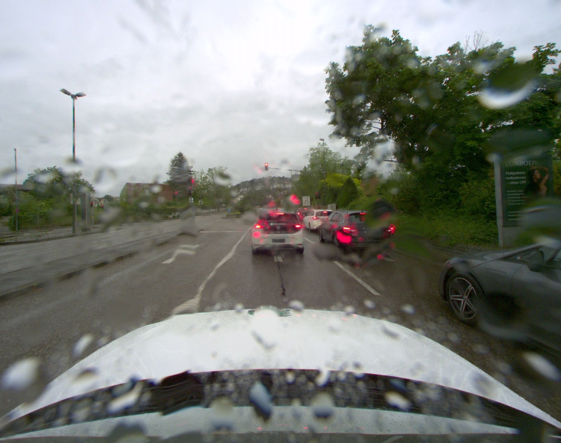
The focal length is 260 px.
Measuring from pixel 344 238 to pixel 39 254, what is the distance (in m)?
11.0

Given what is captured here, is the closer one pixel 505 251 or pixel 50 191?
pixel 505 251

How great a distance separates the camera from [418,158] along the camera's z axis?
13781 mm

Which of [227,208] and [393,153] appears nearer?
[393,153]

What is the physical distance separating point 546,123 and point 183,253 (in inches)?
602

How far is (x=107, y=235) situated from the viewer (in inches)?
659

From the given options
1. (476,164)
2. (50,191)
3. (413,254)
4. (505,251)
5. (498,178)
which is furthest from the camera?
(50,191)

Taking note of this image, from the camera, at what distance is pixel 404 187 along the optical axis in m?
13.7

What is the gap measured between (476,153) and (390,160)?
17.0 ft

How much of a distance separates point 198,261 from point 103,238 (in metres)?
10.4

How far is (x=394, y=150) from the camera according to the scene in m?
15.4

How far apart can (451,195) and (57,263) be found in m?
14.0

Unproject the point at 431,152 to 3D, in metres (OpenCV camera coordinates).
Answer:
(7.73, -3.54, 13.89)

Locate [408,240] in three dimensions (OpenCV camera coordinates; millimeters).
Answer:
(4951, 702, 10596)

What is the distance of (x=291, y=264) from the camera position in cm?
850

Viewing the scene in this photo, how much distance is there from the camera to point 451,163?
433 inches

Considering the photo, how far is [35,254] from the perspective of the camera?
30.5 feet

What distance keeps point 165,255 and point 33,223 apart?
122ft

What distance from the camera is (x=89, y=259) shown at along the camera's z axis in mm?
7230

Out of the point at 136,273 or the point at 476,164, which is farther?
the point at 476,164

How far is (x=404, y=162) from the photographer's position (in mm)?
14574

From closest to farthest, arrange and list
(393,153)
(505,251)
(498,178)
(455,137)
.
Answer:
1. (505,251)
2. (498,178)
3. (455,137)
4. (393,153)

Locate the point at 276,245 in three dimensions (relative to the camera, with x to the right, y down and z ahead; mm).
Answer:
(-148, 742, 8402)
